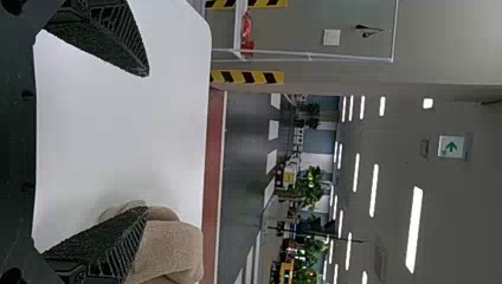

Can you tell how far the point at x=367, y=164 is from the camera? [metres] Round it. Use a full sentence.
The distance from the camera to the point at x=367, y=164 is 7.0m.

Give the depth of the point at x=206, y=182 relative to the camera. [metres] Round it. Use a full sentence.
The range from the camera to the point at x=206, y=182 is 2.8m.

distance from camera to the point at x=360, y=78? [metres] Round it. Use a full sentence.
The z-distance from the camera to the point at x=360, y=78 is 2.0m.

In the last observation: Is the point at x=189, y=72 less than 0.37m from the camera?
No

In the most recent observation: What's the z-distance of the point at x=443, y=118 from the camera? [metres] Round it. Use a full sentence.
As far as I can tell, the point at x=443, y=118 is 3.2m from the camera.

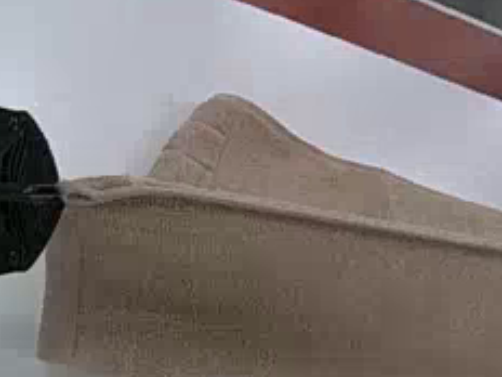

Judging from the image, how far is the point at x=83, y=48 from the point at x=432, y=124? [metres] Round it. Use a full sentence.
As the crow flies, the point at x=83, y=48 to the point at x=432, y=124 is 0.3m.

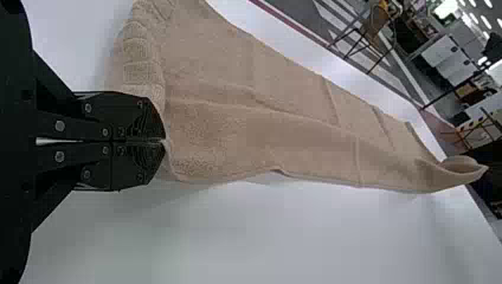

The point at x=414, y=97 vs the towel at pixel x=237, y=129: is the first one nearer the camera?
No

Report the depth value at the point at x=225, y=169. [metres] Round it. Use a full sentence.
The distance from the camera to the point at x=225, y=169 is 0.3m.

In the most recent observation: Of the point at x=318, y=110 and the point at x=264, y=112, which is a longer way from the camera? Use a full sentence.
Of the pair the point at x=318, y=110 and the point at x=264, y=112, the one farther out is the point at x=318, y=110.

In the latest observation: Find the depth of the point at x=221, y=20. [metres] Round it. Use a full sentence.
The z-distance from the camera to the point at x=221, y=20 is 0.4m.

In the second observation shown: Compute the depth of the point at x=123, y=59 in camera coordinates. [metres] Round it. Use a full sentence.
The distance from the camera to the point at x=123, y=59 is 0.4m.

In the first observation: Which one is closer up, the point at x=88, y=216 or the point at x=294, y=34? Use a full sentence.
Weighing the point at x=88, y=216 against the point at x=294, y=34 for camera distance, the nearer is the point at x=88, y=216.

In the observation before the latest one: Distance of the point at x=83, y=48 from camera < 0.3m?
No

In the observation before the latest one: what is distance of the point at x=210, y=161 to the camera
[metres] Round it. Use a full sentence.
From the lens, the point at x=210, y=161 is about 0.3m away.

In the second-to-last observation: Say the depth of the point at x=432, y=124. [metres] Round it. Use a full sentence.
As far as I can tell, the point at x=432, y=124 is 0.5m from the camera.

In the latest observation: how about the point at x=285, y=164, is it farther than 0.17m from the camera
Yes

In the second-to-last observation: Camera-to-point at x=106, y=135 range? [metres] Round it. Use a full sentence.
The point at x=106, y=135 lies at roughly 0.3m from the camera.

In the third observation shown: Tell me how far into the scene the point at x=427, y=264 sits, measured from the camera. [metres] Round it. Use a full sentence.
Measured from the camera, the point at x=427, y=264 is 0.5m away.

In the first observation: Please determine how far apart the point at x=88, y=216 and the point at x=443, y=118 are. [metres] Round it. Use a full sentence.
Going straight from the point at x=88, y=216 to the point at x=443, y=118 covers 3.9m.

